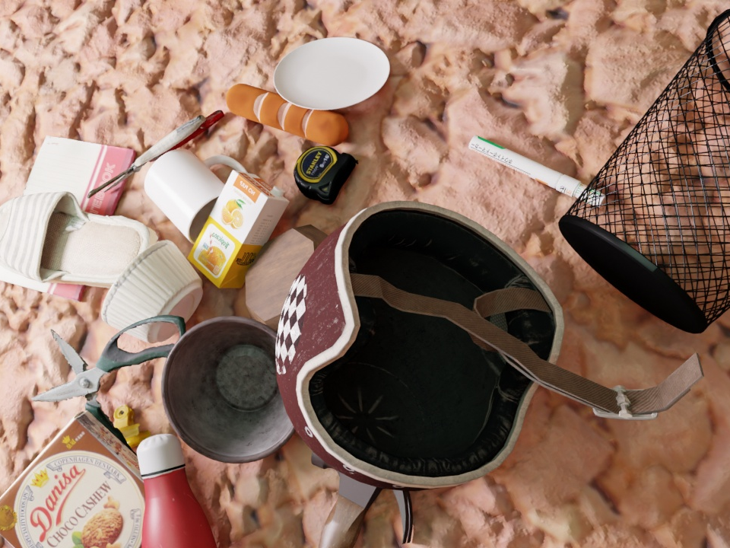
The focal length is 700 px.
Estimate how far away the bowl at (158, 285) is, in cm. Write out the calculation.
Opposite edges: (184, 255), (113, 328)
Real span across the view ≈ 11.2 cm
Apparent span = √((184 − 113)² + (328 − 255)²) = 102 px
Depth = focal length × real span / apparent span = 700 × 11.2 / 102 = 76.9 cm
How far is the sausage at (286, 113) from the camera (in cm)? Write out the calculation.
Opposite edges: (224, 95), (348, 135)
Real span across the view ≈ 15.3 cm
Apparent span = √((348 − 224)² + (135 − 95)²) = 130 px
Depth = focal length × real span / apparent span = 700 × 15.3 / 130 = 82.4 cm
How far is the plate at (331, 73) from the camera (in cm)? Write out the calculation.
Opposite edges: (273, 83), (389, 64)
Real span across the view ≈ 13.7 cm
Apparent span = √((389 − 273)² + (83 − 64)²) = 118 px
Depth = focal length × real span / apparent span = 700 × 13.7 / 118 = 81.3 cm
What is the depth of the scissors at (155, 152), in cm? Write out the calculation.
Opposite edges: (87, 196), (224, 113)
Real span across the view ≈ 19.1 cm
Apparent span = √((224 − 87)² + (196 − 113)²) = 160 px
Depth = focal length × real span / apparent span = 700 × 19.1 / 160 = 83.6 cm
